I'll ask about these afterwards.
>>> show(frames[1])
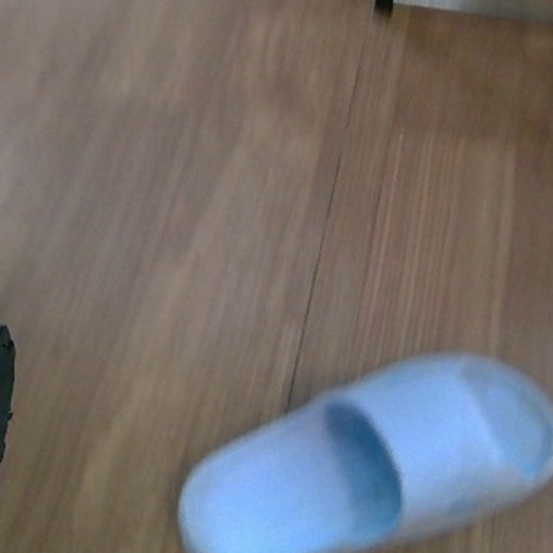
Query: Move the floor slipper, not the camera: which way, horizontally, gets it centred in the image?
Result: left
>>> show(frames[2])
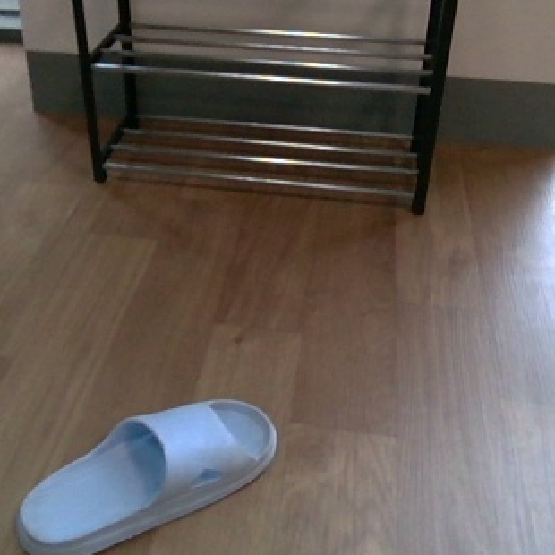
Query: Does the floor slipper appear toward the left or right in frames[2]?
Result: left
